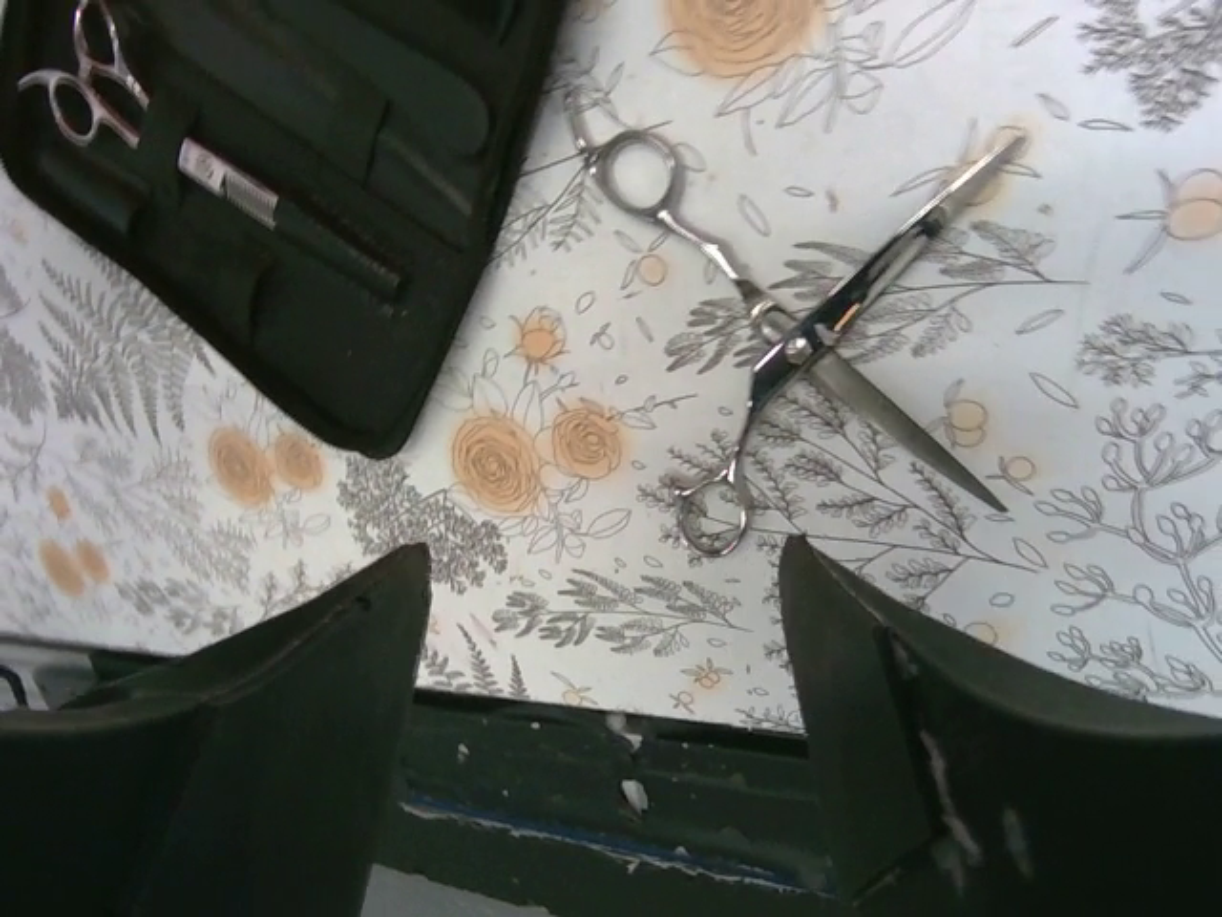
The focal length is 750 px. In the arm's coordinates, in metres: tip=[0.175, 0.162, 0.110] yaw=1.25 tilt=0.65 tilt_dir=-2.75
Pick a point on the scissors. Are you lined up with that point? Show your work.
Scissors: pixel (799, 342)
Going straight down, the gripper lands at: (751, 417)
Offset right in the image ~ 0.013 m
Offset up in the image ~ 0.024 m
Image right, in the arm's axes = (cos(yaw), sin(yaw)) = (cos(1.25), sin(1.25)) = (0.315, 0.949)
Image up, in the arm's axes = (-sin(yaw), cos(yaw)) = (-0.949, 0.315)
Move = offset right * image right + offset up * image up = 0.013 * (0.315, 0.949) + 0.024 * (-0.949, 0.315) = (-0.019, 0.020) m
Target = tip + move = (0.175, 0.162) + (-0.019, 0.020) = (0.156, 0.182) m
Distance to move = sqrt((-0.019)**2 + 0.020**2) = 0.028 m
Lined up (within 0.02 m)? 0.028 >= 0.02, so no
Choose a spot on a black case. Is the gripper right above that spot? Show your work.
Black case: pixel (384, 113)
Going straight down, the gripper lands at: (751, 417)
Offset right in the image ~ -0.123 m
Offset up in the image ~ 0.087 m
Image right, in the arm's axes = (cos(yaw), sin(yaw)) = (cos(1.25), sin(1.25)) = (0.315, 0.949)
Image up, in the arm's axes = (-sin(yaw), cos(yaw)) = (-0.949, 0.315)
Move = offset right * image right + offset up * image up = -0.123 * (0.315, 0.949) + 0.087 * (-0.949, 0.315) = (-0.121, -0.089) m
Target = tip + move = (0.175, 0.162) + (-0.121, -0.089) = (0.054, 0.073) m
Distance to move = sqrt((-0.121)**2 + (-0.089)**2) = 0.150 m
Lined up (within 0.02 m)? 0.150 >= 0.02, so no
